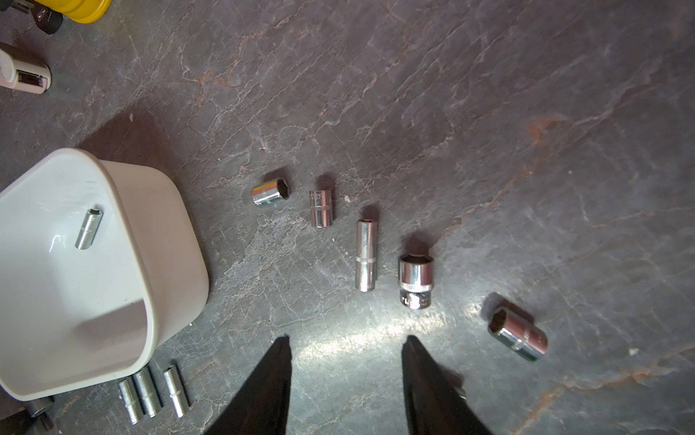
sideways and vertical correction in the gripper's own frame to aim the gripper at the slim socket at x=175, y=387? Left by 7 inches, down by 7 inches.
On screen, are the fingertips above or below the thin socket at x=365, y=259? Below.
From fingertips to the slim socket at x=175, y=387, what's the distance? 10 inches.
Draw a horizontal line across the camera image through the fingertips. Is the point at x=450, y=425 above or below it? Below.
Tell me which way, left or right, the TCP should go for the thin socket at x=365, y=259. Right.
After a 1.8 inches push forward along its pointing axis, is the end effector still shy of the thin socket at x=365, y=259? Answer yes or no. Yes.
